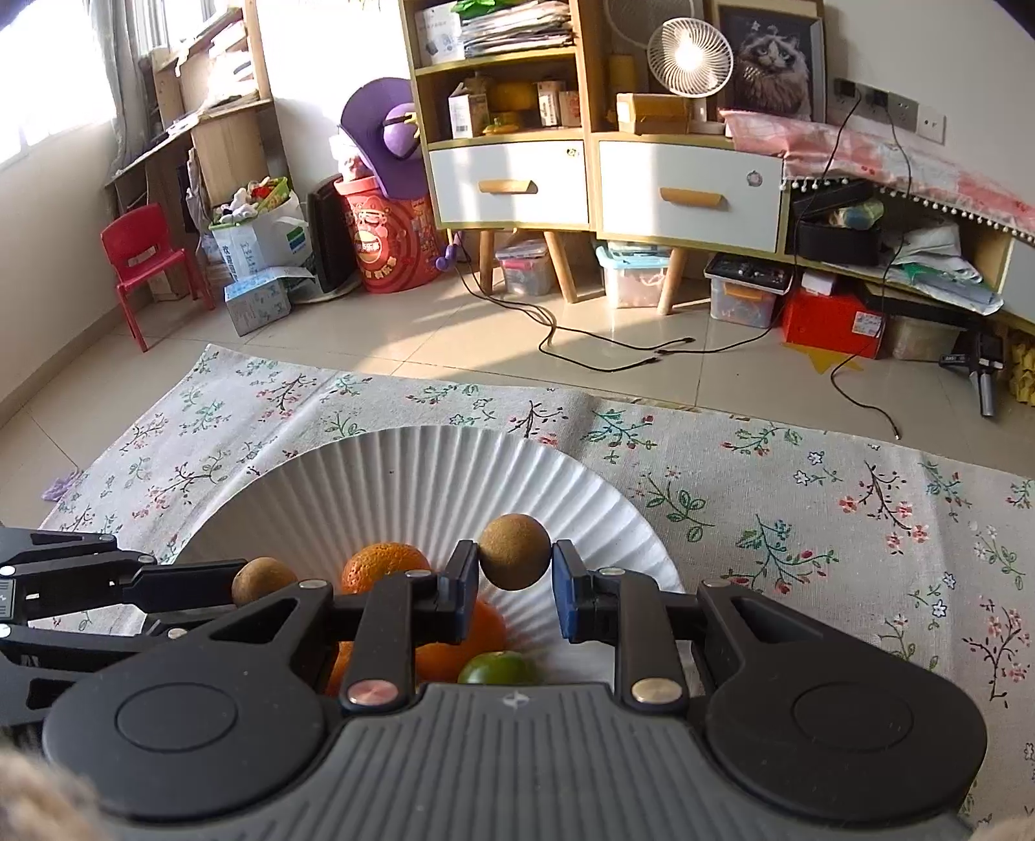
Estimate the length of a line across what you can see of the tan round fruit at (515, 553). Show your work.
Physical size ≈ 2.3 cm
Opposite edges: (511, 514), (519, 589)
Size in pixels = √((519 − 511)² + (589 − 514)²) = 75 px
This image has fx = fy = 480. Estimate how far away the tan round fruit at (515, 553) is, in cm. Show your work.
Distance from the camera = focal length × physical size / size in pixels = 480 × 2.3 / 75 = 14.7 cm
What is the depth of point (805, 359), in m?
0.839
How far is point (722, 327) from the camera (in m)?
0.949
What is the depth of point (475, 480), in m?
0.203
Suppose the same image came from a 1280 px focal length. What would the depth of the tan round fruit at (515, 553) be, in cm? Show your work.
Distance from the camera = focal length × physical size / size in pixels = 1280 × 2.3 / 75 = 39.3 cm
